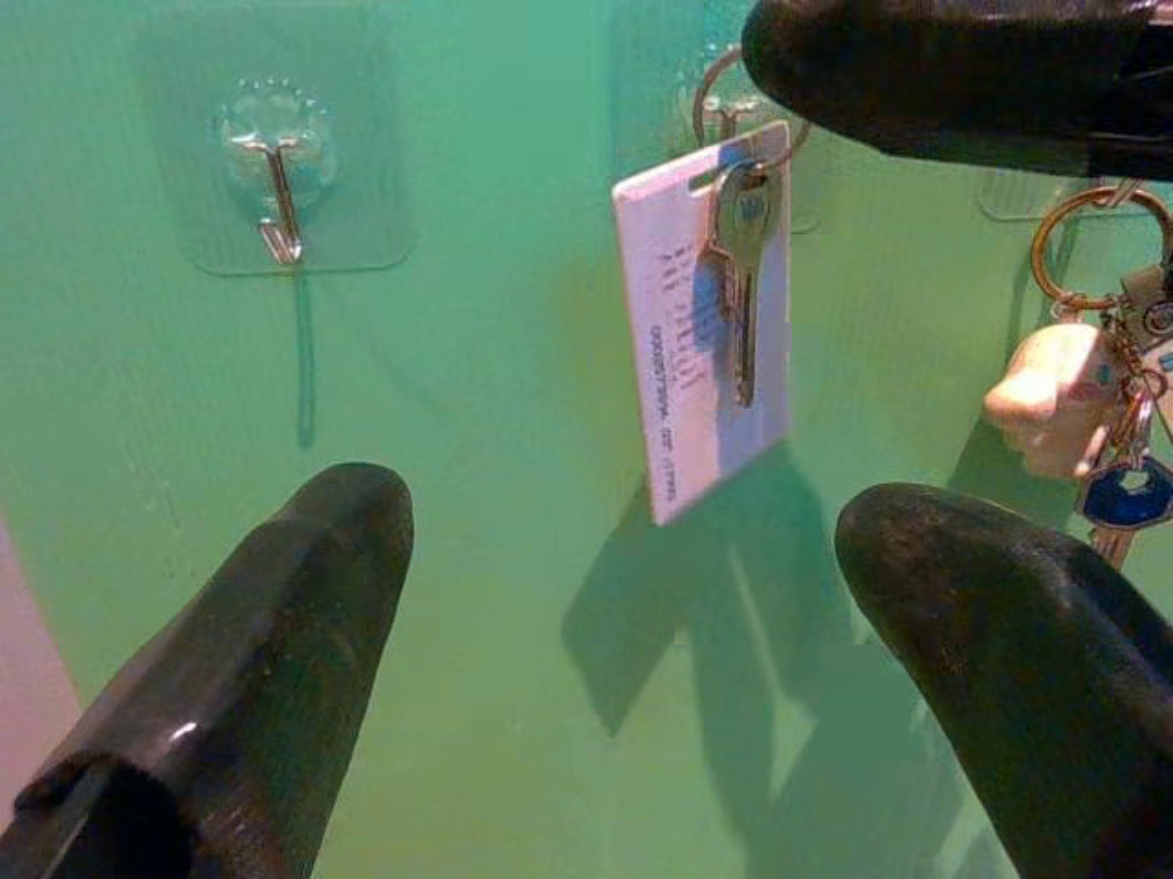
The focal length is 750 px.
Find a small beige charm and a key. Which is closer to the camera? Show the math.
Small beige charm: pixel (1056, 394), depth ≈ 17.5 cm
Key: pixel (746, 193), depth ≈ 15.2 cm
Comparison: 15.2 < 17.5
Closer to the camera: key
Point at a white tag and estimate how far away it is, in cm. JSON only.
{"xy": [702, 438], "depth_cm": 17.8}
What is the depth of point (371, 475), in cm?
9.6
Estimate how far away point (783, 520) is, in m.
0.22
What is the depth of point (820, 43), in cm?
11.0
